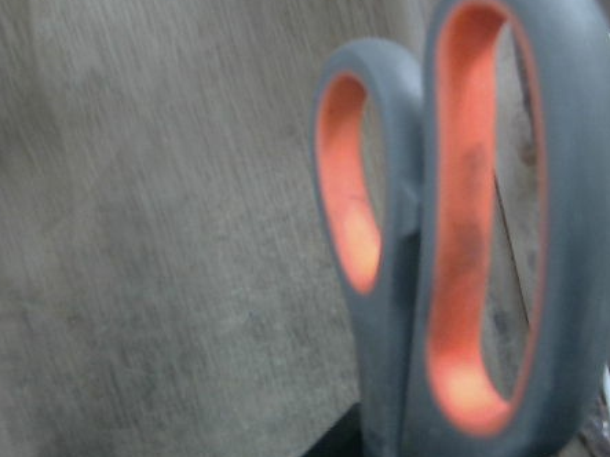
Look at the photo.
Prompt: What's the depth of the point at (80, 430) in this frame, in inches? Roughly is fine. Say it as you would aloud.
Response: Eight inches

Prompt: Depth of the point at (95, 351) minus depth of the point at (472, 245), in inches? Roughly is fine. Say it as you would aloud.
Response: Four inches

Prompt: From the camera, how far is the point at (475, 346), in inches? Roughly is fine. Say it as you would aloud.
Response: Four inches

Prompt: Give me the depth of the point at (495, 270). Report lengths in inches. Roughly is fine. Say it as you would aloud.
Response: Seven inches

